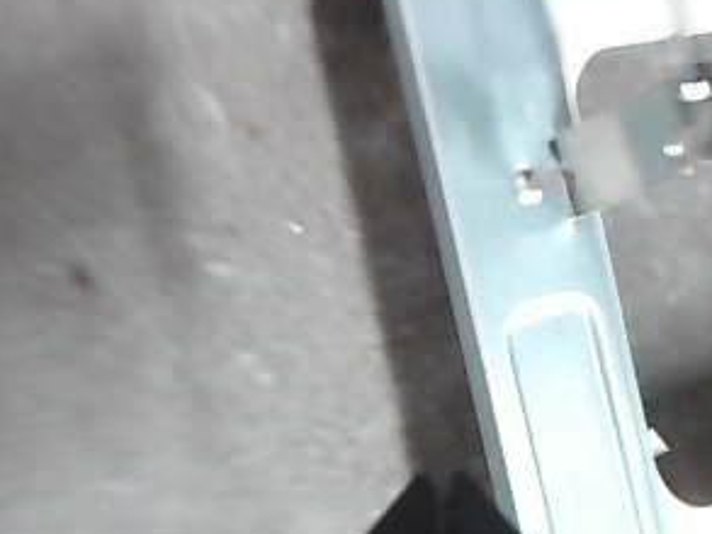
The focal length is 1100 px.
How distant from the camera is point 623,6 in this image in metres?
0.219

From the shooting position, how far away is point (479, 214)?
18.5 cm

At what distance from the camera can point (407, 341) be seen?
0.222 metres

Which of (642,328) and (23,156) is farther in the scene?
(642,328)

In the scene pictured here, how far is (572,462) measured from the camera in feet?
0.618

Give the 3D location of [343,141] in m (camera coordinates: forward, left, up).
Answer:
(0.220, 0.002, 0.025)

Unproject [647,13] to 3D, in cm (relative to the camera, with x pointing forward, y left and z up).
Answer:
(22.7, -6.1, 5.4)

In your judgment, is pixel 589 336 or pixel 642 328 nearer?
pixel 589 336

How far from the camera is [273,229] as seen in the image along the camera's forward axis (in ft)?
0.694

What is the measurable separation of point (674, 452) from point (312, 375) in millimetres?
93

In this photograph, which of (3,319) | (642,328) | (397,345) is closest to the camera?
(3,319)

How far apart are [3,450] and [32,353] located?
0.054 feet

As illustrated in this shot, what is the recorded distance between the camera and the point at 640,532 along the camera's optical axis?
19.4 cm

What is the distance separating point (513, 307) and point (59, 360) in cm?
7.8

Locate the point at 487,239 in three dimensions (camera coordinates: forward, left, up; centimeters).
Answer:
(18.6, -2.2, 0.5)

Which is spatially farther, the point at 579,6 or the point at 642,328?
the point at 642,328

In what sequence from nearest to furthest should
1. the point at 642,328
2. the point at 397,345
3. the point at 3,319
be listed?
the point at 3,319, the point at 397,345, the point at 642,328

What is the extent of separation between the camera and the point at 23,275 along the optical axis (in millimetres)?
191

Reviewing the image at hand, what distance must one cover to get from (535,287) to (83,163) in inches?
3.22

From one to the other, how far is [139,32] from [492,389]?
0.090 metres

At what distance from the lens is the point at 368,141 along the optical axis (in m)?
0.222

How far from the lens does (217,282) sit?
20.6 cm

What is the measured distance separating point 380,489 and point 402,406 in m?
0.017
